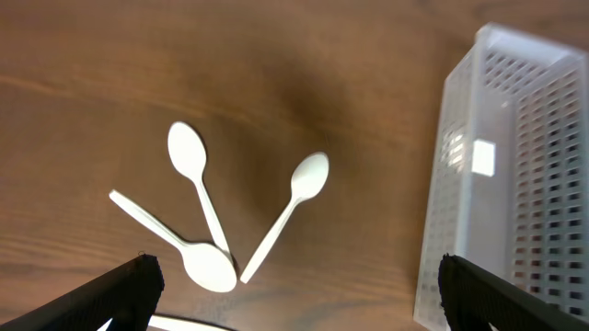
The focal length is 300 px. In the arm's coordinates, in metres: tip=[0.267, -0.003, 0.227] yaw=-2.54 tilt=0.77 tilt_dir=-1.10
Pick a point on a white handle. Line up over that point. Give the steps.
White handle: pixel (267, 244)
Where the gripper would land: (268, 262)
Error right in the image: about -0.001 m
Error up in the image: about 0.019 m
Image right, in the arm's axes = (cos(yaw), sin(yaw)) = (cos(-2.54), sin(-2.54)) = (-0.824, -0.566)
Image up, in the arm's axes = (-sin(yaw), cos(yaw)) = (0.566, -0.824)
Move = error right * image right + error up * image up = -0.001 * (-0.824, -0.566) + 0.019 * (0.566, -0.824) = (0.012, -0.015) m
Goal = tip + move = (0.267, -0.003) + (0.012, -0.015) = (0.279, -0.018) m
Length of the move = sqrt(0.012^2 + (-0.015)^2) = 0.019 m
Lined up before the move (within 0.02 m)? 0.019 < 0.02, so yes
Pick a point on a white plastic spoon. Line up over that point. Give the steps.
White plastic spoon: pixel (309, 175)
Where the gripper would land: (268, 262)
Error right in the image: about 0.045 m
Error up in the image: about 0.099 m
Image right, in the arm's axes = (cos(yaw), sin(yaw)) = (cos(-2.54), sin(-2.54)) = (-0.824, -0.566)
Image up, in the arm's axes = (-sin(yaw), cos(yaw)) = (0.566, -0.824)
Move = error right * image right + error up * image up = 0.045 * (-0.824, -0.566) + 0.099 * (0.566, -0.824) = (0.019, -0.107) m
Goal = tip + move = (0.267, -0.003) + (0.019, -0.107) = (0.286, -0.110) m
Length of the move = sqrt(0.019^2 + (-0.107)^2) = 0.109 m
Lined up before the move (within 0.02 m)? 0.109 >= 0.02, so no
